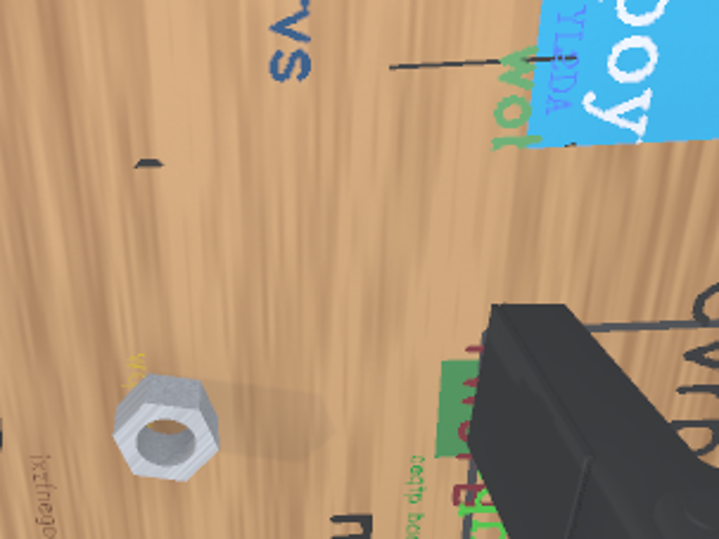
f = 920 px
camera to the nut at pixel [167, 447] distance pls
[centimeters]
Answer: 19.7 centimeters.
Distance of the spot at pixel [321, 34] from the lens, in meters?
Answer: 0.161 meters.
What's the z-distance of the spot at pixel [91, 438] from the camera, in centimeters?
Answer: 19.8 centimeters.
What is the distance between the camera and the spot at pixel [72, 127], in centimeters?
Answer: 16.2 centimeters.
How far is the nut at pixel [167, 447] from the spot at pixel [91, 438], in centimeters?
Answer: 1.8 centimeters.
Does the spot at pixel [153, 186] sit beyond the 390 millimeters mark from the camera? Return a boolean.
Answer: False
